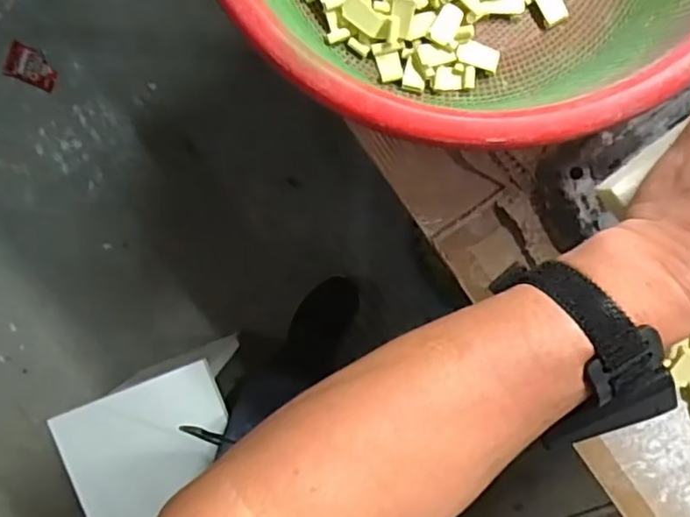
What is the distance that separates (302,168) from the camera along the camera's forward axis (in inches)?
46.67

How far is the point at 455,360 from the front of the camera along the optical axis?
258 mm

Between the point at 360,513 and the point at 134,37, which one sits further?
the point at 134,37

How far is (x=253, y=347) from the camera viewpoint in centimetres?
116.4

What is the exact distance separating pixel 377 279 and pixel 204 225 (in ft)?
1.110

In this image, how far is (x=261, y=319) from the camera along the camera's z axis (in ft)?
3.851

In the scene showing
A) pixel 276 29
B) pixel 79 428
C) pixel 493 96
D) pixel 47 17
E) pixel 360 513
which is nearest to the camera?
pixel 360 513

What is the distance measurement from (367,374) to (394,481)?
0.043 metres

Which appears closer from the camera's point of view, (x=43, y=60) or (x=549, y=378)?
(x=549, y=378)

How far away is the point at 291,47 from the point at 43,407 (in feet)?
3.220

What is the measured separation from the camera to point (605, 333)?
0.261 meters

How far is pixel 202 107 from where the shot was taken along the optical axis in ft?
3.771

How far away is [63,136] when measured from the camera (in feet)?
3.637

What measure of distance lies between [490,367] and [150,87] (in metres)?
1.027

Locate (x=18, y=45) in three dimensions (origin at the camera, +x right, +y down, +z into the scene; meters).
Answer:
(-0.577, -0.377, 1.084)

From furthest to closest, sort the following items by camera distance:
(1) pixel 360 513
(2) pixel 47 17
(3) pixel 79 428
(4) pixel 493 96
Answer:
(2) pixel 47 17 → (3) pixel 79 428 → (4) pixel 493 96 → (1) pixel 360 513

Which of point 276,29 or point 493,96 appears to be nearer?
point 276,29

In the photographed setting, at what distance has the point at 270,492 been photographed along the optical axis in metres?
0.225

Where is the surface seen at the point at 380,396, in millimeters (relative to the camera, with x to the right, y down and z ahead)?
(14, 55, 247)

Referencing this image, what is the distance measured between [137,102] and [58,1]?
21.7cm

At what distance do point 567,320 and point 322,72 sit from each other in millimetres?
241

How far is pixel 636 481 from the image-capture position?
1.942 ft

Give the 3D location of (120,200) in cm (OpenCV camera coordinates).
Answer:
(-41.0, -10.6, 112.4)
